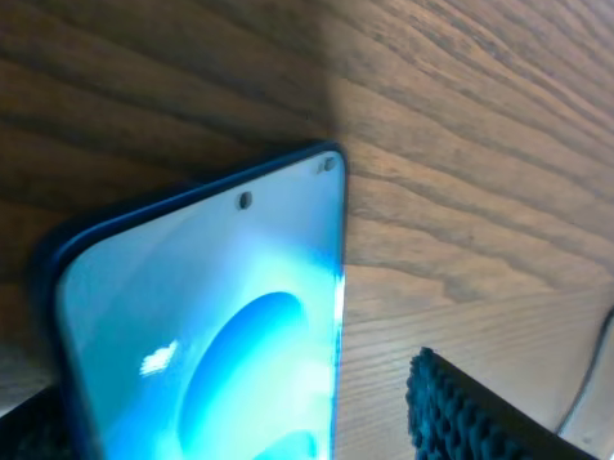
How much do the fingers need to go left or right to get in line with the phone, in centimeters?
1.4 cm left, approximately.
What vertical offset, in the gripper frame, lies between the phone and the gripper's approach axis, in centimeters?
3.1 cm up.
